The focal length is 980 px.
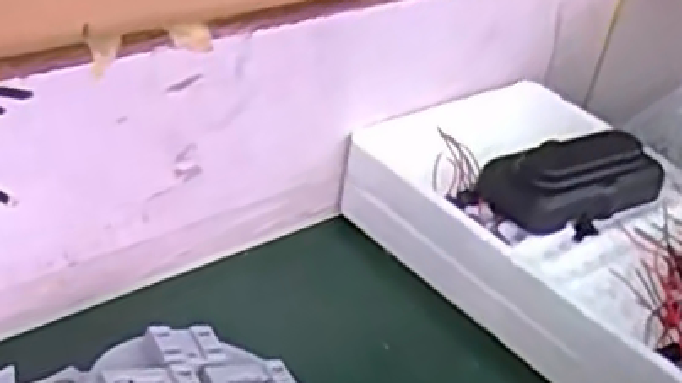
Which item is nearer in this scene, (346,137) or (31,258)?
(31,258)

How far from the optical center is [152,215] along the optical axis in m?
0.46

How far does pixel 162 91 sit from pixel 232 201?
3.52 inches

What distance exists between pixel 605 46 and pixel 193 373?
1.368ft

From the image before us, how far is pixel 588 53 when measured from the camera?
0.68m

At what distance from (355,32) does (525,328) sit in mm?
170

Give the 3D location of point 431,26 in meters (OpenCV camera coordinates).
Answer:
(0.049, -0.090, 0.535)

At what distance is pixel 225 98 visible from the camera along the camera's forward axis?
457mm

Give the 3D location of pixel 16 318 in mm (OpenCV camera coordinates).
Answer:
(-146, 57, 433)

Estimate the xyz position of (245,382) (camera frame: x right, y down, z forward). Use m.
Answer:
(-0.039, 0.079, 0.400)

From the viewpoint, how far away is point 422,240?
47.3 cm

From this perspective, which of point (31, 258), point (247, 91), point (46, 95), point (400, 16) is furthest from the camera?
point (400, 16)

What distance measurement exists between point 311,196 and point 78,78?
0.18 m

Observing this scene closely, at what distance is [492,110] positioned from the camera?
602 millimetres

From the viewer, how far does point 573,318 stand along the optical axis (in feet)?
1.49

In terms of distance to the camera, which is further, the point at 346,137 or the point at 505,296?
the point at 346,137

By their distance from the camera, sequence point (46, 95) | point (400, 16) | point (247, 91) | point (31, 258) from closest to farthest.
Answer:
point (46, 95), point (31, 258), point (247, 91), point (400, 16)

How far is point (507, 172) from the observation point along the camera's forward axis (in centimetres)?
51.2

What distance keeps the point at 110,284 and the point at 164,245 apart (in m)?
0.03

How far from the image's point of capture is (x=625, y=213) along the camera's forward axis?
526 millimetres

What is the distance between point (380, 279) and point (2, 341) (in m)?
0.20

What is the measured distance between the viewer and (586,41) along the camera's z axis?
66.8 centimetres

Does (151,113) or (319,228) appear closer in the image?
(151,113)
